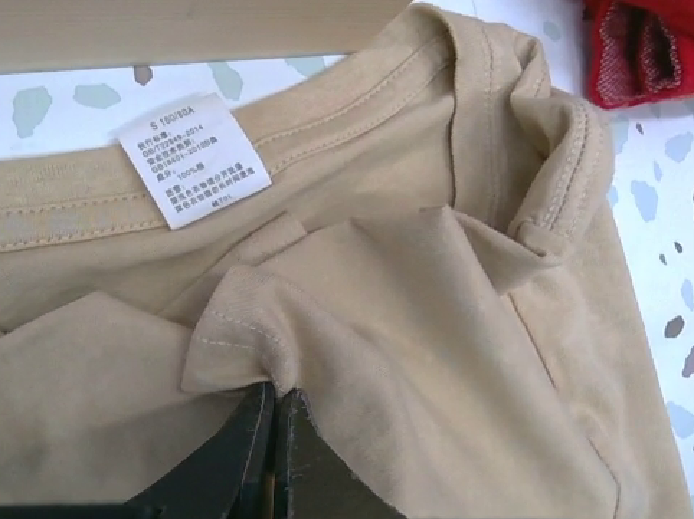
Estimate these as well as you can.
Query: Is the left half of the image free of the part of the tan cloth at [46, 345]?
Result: No.
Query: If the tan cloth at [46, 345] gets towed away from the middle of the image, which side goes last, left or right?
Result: Right.
